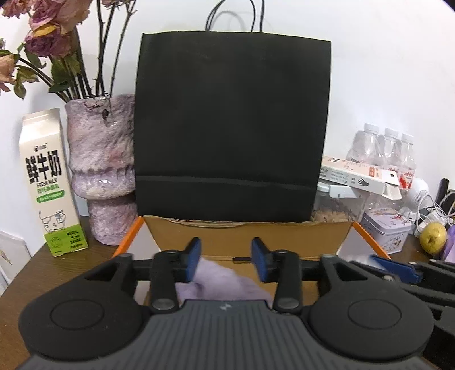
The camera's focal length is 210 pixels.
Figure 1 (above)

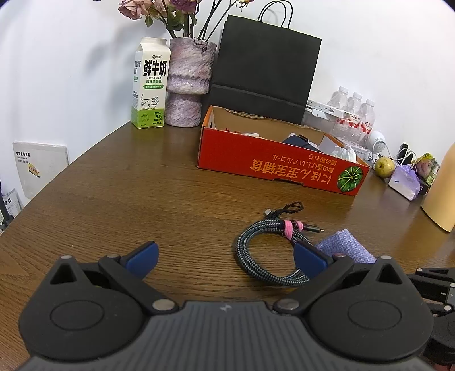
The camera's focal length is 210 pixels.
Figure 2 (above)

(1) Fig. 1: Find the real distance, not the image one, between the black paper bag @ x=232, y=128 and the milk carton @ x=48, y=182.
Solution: 27.6 centimeters
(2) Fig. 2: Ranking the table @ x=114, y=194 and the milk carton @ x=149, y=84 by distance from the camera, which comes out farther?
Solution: the milk carton
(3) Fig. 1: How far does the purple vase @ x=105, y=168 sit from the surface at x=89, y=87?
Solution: 12.3 centimeters
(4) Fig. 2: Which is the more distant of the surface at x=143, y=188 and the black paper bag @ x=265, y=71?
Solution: the black paper bag @ x=265, y=71
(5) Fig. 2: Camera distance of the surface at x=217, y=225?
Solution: 23.9 centimeters
